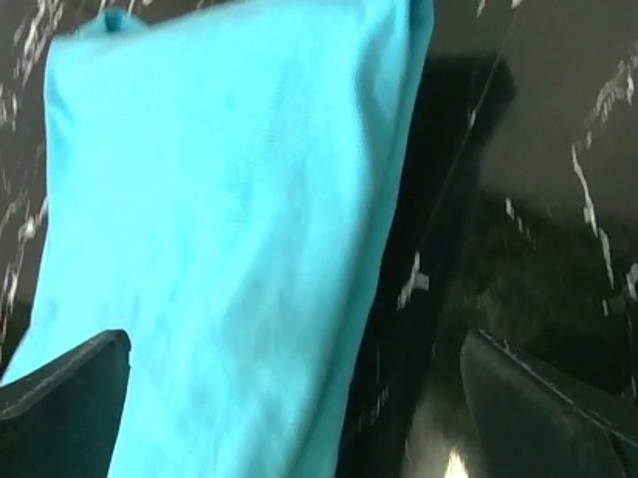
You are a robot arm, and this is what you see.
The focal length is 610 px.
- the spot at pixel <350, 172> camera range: 16.4 cm.
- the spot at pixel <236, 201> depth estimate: 18.6 cm.
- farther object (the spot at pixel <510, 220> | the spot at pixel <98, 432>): The spot at pixel <510, 220>.
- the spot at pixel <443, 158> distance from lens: 18.5 cm.
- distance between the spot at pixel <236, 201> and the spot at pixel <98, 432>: 8.4 cm.
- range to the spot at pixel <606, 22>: 16.2 cm.
